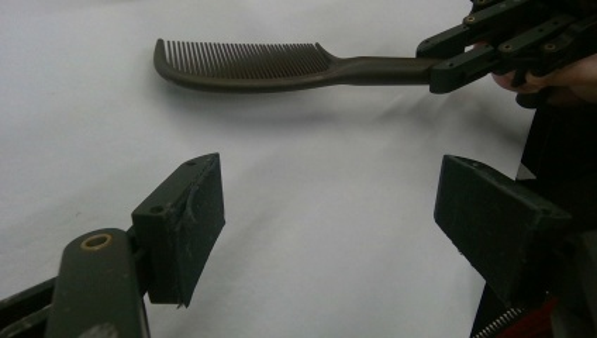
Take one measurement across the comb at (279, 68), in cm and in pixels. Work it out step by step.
Real size ≈ 17.8 cm
Edge pixels: (155, 65), (428, 72)
Apparent size = √((428 - 155)² + (72 - 65)²) = 273 px
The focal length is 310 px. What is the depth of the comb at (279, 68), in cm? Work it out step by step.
Depth = focal length · real size / apparent size = 310 · 17.8 / 273 = 20.2 cm
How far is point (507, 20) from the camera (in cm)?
22.1
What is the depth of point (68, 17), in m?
0.175
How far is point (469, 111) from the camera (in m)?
0.304
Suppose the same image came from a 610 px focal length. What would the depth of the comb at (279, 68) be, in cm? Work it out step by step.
Depth = focal length · real size / apparent size = 610 · 17.8 / 273 = 39.8 cm
